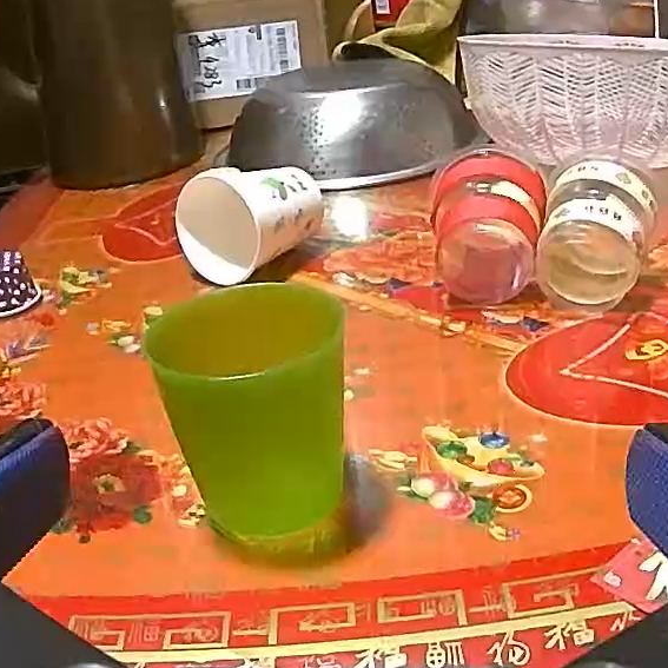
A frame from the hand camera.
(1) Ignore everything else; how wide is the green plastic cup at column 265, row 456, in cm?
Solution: Approx. 6.1 cm
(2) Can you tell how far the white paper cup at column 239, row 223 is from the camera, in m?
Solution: Approx. 0.523 m
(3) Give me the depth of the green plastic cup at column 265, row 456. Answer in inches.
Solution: Approx. 11.6 in
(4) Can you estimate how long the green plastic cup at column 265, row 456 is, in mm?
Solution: Approx. 98 mm
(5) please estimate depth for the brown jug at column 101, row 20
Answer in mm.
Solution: Approx. 746 mm
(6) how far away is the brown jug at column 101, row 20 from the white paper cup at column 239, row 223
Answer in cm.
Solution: Approx. 32.4 cm
